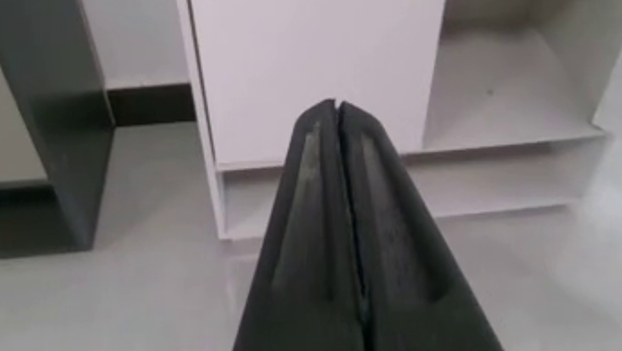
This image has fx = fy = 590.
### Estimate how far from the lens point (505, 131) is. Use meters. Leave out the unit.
0.750

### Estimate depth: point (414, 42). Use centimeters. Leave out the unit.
60.8

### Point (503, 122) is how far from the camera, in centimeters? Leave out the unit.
76.2

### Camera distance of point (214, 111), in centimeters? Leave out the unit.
64.4

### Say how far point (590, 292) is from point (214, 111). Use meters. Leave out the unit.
0.524

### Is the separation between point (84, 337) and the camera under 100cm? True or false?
true

